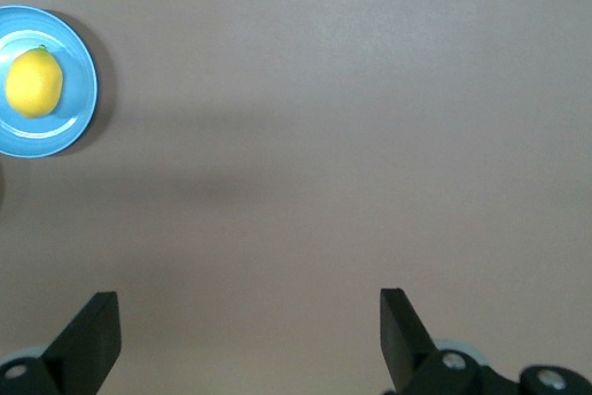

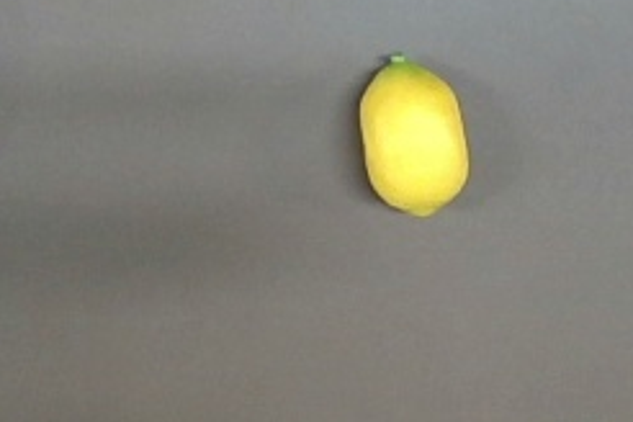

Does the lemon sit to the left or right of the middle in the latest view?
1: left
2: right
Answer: 2
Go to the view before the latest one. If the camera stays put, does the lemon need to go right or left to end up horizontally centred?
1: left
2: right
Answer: 2
